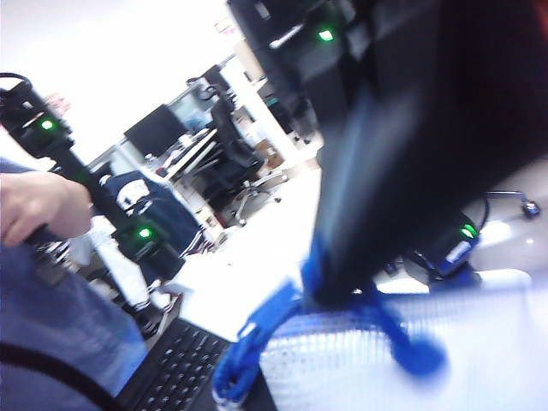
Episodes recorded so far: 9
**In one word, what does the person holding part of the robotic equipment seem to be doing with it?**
Teleoperation

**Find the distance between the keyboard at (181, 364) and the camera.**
Its depth is about 63.9 cm.

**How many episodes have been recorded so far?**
So far, 9 episodes have been recorded.

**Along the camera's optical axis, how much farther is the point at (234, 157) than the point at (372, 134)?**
335.8 cm more distance.

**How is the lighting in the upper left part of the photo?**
Very bright and overexposed

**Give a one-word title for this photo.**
Robotics

